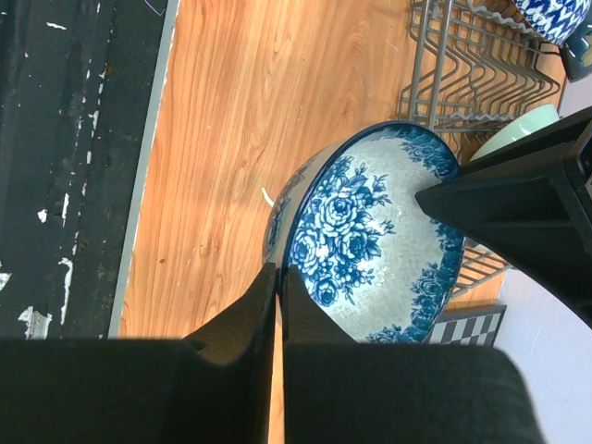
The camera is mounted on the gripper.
**What distance is the spot at (586,248) from the camera at? I need it in meters. Roughly is fine. Digits only.**
0.14

**How far does the spot at (243,185) lie from the point of view of this shot? I need it in meters. Roughly is fine. Digits only.**
0.32

**Need to know if the spot at (499,117) is further from the camera than the spot at (99,148).**
yes

